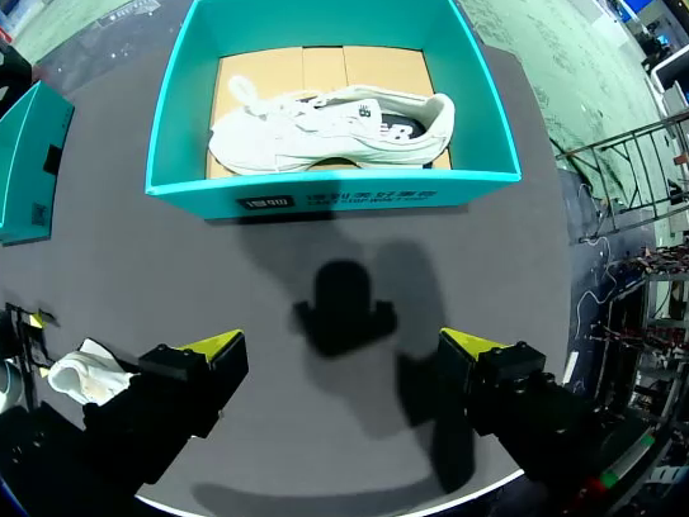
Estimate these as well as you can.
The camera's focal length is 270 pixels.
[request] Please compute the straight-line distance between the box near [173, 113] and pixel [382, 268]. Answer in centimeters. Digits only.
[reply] 31.7
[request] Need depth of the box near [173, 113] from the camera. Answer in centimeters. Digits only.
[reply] 21.5
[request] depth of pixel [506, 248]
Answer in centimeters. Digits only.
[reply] 37.1
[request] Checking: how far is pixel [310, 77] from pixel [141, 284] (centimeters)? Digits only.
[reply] 40.2
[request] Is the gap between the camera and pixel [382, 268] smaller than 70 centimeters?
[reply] yes
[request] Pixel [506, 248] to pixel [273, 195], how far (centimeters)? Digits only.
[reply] 35.2
